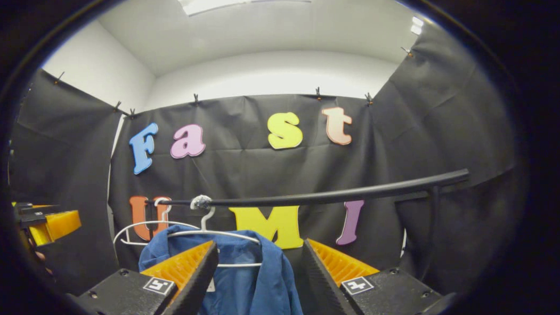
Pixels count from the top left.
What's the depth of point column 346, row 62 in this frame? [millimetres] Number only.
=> 1949
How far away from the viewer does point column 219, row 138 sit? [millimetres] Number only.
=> 892
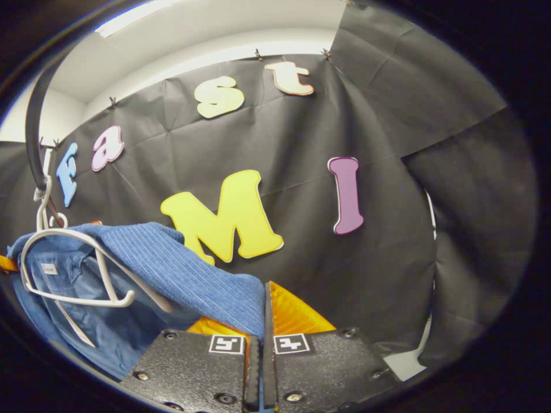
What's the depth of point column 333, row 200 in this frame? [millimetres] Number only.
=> 593
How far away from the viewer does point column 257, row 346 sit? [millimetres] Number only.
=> 63
